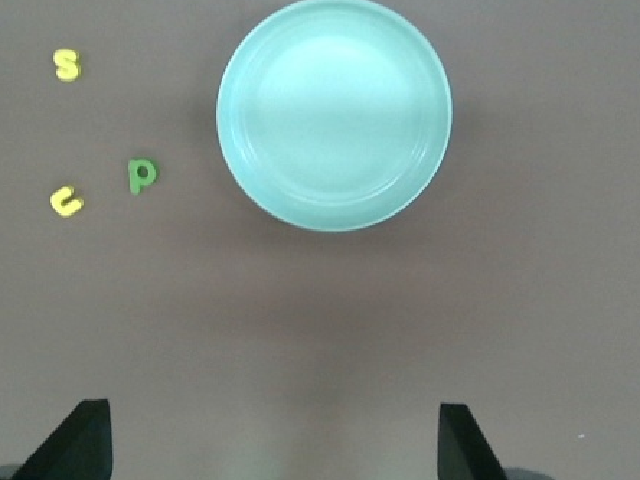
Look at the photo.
The green plate at (x=332, y=114) sits 0.49 metres from the camera.
Pixel (x=509, y=198) sits 0.52 metres from the camera.
Pixel (x=606, y=92) sits 0.48 metres from the camera.
Pixel (x=545, y=273) sits 0.55 metres from the camera.
